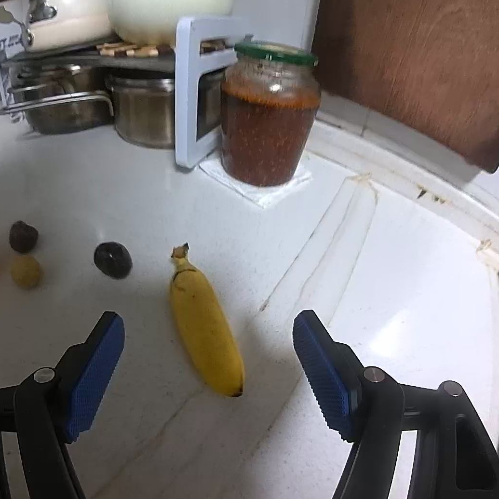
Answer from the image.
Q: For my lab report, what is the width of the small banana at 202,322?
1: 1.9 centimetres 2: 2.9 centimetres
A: 2
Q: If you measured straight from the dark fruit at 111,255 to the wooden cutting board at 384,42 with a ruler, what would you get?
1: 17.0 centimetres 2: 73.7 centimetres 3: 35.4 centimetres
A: 3
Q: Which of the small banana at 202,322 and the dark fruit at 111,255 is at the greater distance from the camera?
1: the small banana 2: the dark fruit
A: 2
